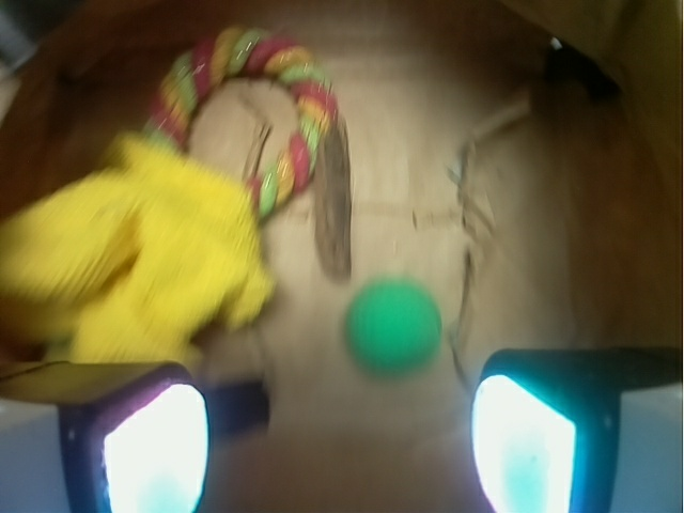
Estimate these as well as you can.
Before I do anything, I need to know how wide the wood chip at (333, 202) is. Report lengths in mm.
About 18 millimetres.

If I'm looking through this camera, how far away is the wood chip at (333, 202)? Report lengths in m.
About 0.162 metres.

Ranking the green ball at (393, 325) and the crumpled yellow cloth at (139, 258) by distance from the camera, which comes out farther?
The green ball.

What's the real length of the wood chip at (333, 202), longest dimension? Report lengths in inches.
About 2.8 inches.

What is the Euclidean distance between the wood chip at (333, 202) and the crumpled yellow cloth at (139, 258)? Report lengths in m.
About 0.086 metres.

